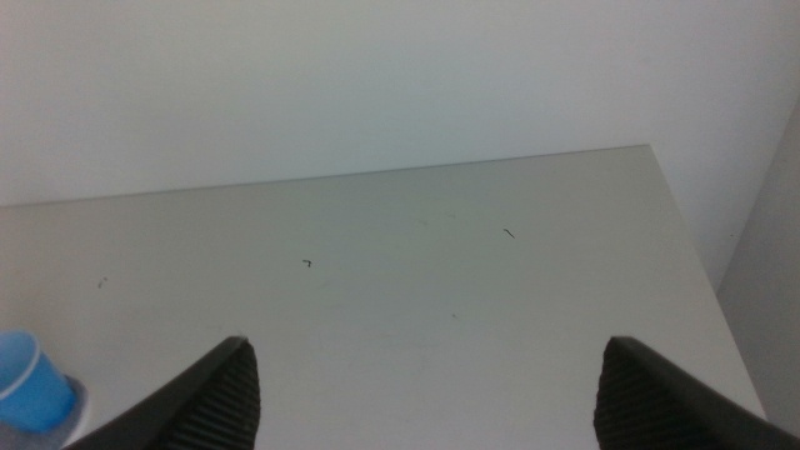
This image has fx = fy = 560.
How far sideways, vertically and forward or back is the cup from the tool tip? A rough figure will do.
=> 0.29 metres to the left, 0.21 metres down and 0.27 metres forward
